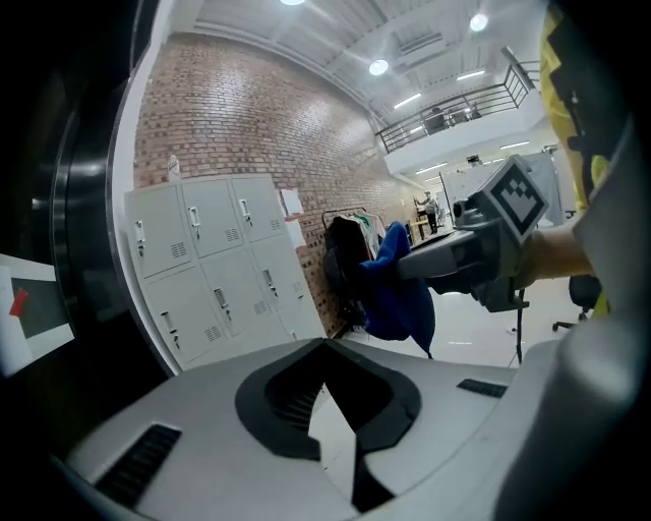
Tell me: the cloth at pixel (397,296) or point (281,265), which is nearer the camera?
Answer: cloth at pixel (397,296)
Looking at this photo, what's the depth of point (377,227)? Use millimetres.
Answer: 1981
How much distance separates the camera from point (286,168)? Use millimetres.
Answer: 1618
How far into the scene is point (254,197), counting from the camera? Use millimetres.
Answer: 904
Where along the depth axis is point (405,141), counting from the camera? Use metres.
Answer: 4.164
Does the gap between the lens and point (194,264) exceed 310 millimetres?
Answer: yes
